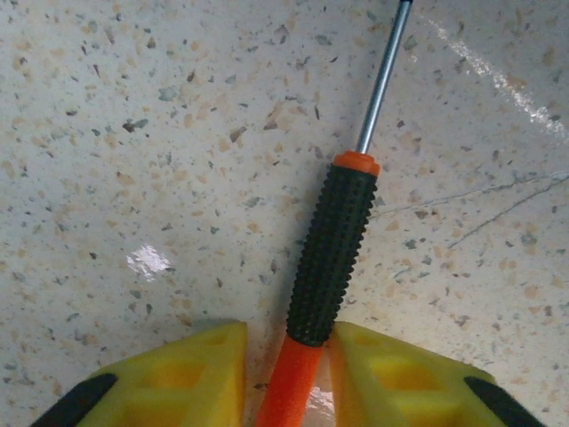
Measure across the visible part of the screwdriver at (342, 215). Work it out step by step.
True span ≈ 1.2 cm
Opposite edges: (316, 207), (366, 223)
Span in pixels = √((366 − 316)² + (223 − 207)²) = 52 px
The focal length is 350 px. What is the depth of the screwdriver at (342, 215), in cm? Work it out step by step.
Distance from the camera = focal length × true span / span in pixels = 350 × 1.2 / 52 = 8.1 cm
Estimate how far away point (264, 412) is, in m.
0.086
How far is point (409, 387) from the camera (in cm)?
7.2
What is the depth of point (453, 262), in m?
0.090
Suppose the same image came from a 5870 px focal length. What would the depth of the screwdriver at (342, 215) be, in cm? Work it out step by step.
Distance from the camera = focal length × true span / span in pixels = 5870 × 1.2 / 52 = 135.5 cm
